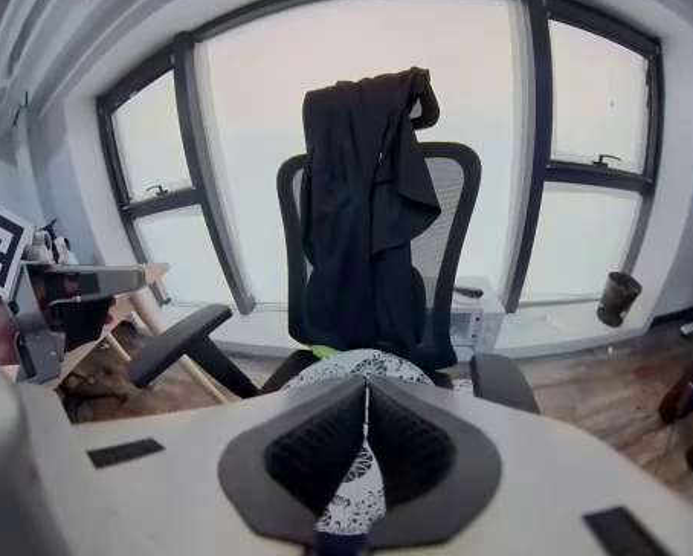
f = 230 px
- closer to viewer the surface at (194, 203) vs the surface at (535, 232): The surface at (535, 232)
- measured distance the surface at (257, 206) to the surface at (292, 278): 78.4 centimeters
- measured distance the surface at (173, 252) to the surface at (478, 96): 205.4 centimeters
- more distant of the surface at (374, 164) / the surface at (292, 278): The surface at (292, 278)
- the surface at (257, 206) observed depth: 121.1 centimeters
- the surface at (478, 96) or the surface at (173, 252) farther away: The surface at (173, 252)
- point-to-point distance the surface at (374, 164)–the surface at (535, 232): 94.9 centimeters
